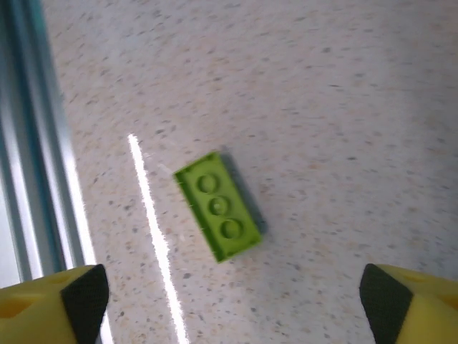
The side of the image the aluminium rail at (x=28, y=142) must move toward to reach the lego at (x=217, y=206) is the right.
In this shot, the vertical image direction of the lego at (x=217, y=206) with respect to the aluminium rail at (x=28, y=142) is down.
